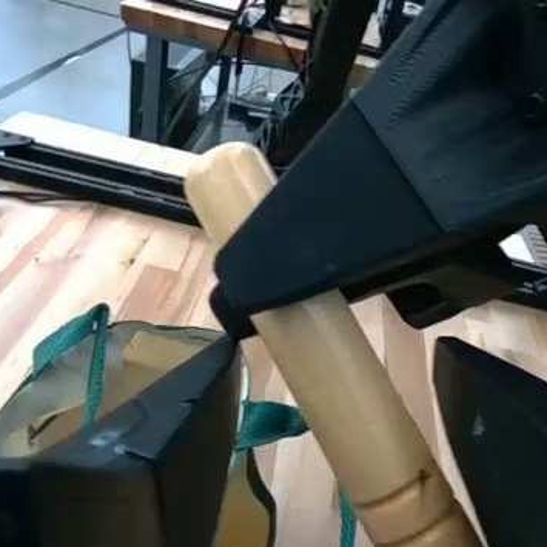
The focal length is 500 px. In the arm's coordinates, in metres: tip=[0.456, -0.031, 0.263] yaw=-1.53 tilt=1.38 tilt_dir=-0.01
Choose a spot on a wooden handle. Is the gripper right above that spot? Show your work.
Wooden handle: pixel (367, 432)
Spot straight below the gripper: (338, 368)
Error right in the image ≈ 0.001 m
Error up in the image ≈ -0.024 m
Image right, in the arm's axes = (cos(yaw), sin(yaw)) = (cos(-1.53), sin(-1.53)) = (0.041, -0.999)
Image up, in the arm's axes = (-sin(yaw), cos(yaw)) = (0.999, 0.041)
Move = error right × image right + error up × image up = 0.001 × (0.041, -0.999) + (-0.024) × (0.999, 0.041) = (-0.024, -0.002) m
Target = tip + move = (0.456, -0.031) + (-0.024, -0.002) = (0.432, -0.033) m
Length of the move = √((-0.024)² + (-0.002)²) = 0.024 m
Lined up (within 0.02 m)? 0.024 ≥ 0.02, so no
